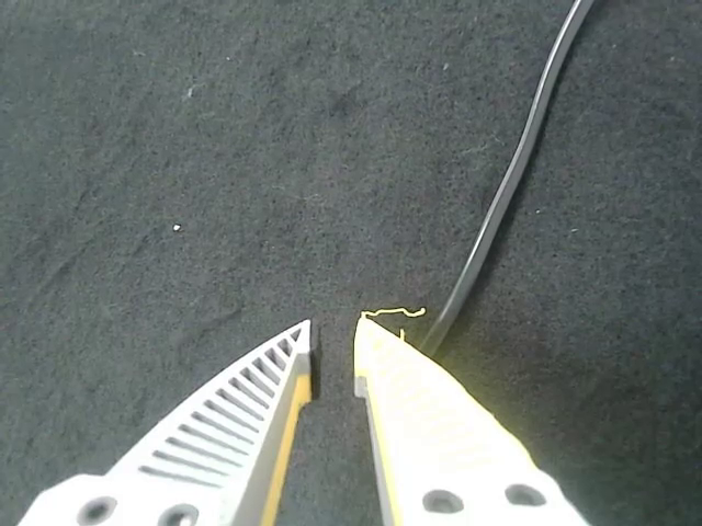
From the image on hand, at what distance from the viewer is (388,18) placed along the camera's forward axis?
0.17 meters

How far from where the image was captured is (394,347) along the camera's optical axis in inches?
4.56

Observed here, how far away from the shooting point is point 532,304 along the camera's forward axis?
13.8 centimetres

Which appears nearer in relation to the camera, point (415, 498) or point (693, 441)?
point (415, 498)

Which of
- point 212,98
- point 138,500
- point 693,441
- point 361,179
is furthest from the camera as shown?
point 212,98

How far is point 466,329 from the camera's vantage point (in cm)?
14.1

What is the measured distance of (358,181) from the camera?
0.518 ft

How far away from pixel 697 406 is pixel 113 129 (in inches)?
7.96

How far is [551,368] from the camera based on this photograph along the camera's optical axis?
0.13 m

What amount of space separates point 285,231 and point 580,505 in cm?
11.1

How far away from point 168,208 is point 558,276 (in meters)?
0.13

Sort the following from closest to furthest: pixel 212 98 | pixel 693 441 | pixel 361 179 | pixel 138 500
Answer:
pixel 138 500, pixel 693 441, pixel 361 179, pixel 212 98

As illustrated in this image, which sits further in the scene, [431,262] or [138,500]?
[431,262]

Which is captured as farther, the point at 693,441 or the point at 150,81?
the point at 150,81

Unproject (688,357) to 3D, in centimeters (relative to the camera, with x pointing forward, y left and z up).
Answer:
(12.6, -8.8, -2.6)

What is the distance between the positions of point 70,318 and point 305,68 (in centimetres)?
11.9

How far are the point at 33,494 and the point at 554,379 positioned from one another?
0.17m

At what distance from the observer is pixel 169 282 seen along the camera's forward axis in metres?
0.17

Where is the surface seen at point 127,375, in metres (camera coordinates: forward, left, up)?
(0.164, 0.069, -0.039)

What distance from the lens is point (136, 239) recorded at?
17.4 centimetres

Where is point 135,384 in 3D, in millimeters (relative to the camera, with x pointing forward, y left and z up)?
(163, 66, -41)

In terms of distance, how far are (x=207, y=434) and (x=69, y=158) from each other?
144 mm

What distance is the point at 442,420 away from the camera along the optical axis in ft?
0.30
